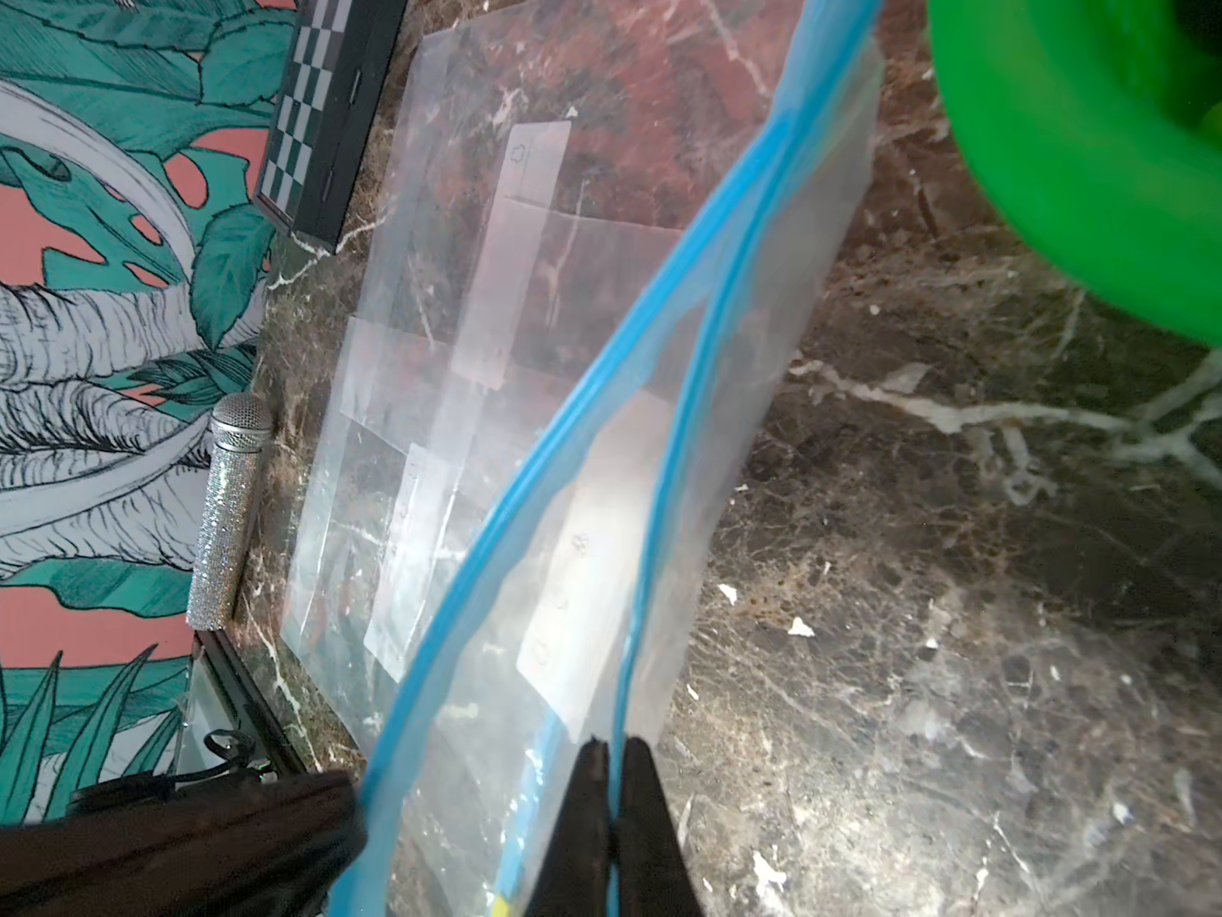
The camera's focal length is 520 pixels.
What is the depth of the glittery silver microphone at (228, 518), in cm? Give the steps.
Actual size ≈ 23.5 cm
Edges: (215, 629), (244, 393)
Size in pixels = √((244 - 215)² + (629 - 393)²) = 238 px
Distance = focal length × actual size / size in pixels = 520 × 23.5 / 238 = 51.3 cm
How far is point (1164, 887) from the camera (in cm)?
12.1
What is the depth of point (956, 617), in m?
0.151
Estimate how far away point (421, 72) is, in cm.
38.2
